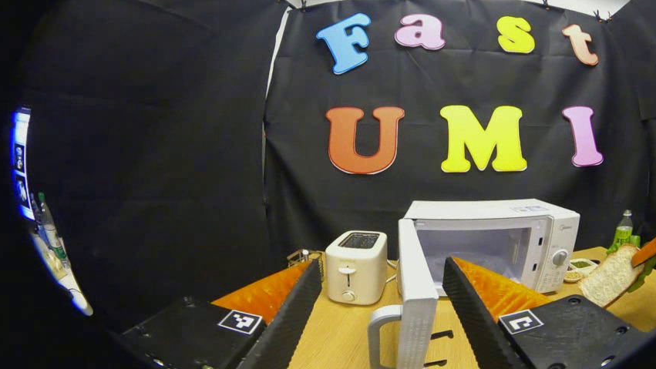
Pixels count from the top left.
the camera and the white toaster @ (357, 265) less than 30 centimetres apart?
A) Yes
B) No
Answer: B
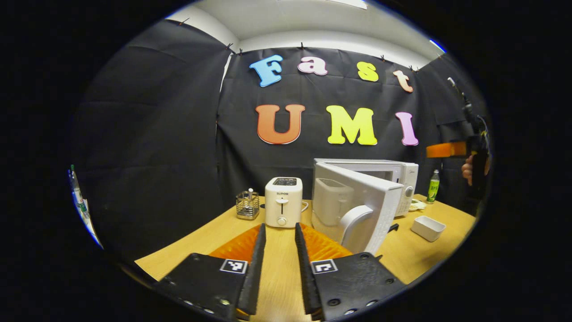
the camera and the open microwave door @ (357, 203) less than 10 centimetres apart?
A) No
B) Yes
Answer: A
